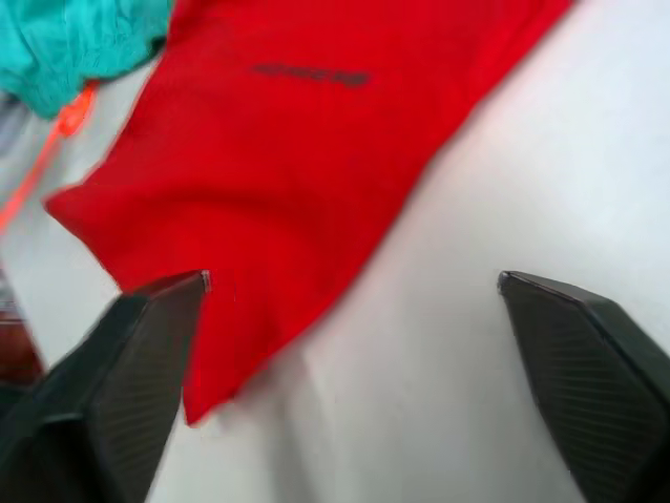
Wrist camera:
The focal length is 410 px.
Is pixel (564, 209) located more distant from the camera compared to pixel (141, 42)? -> No
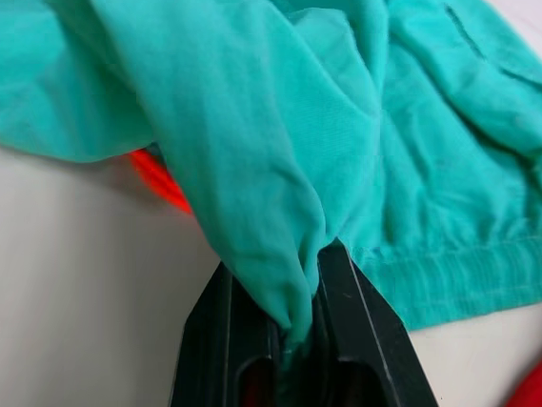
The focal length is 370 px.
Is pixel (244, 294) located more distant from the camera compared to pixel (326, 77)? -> No
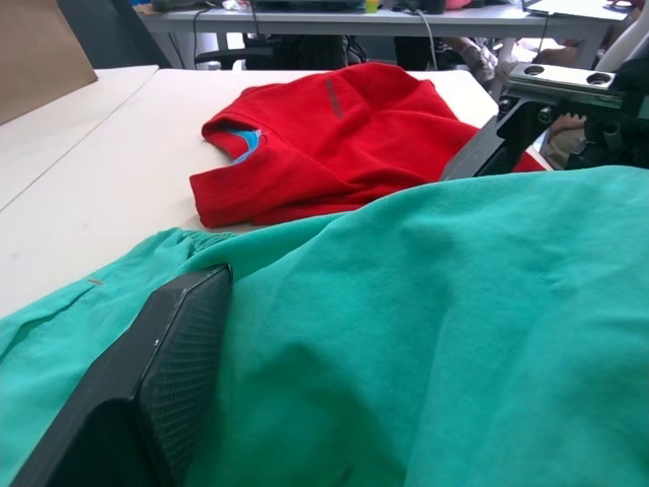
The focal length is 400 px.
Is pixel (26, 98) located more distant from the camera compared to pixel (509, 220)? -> Yes
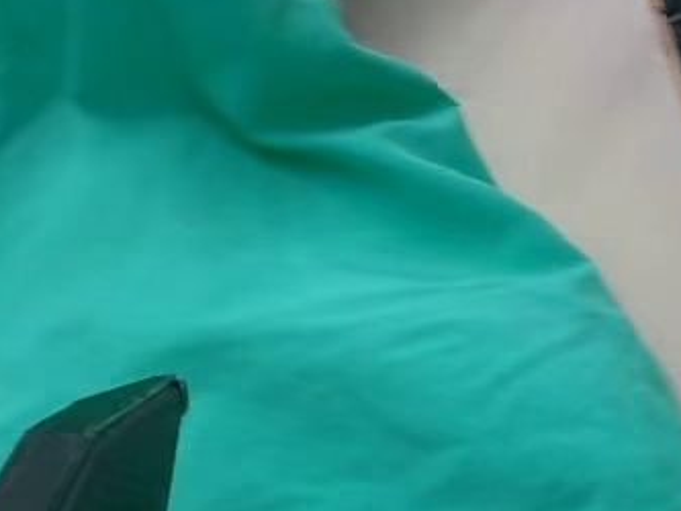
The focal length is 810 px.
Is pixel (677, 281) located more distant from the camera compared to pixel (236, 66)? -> No
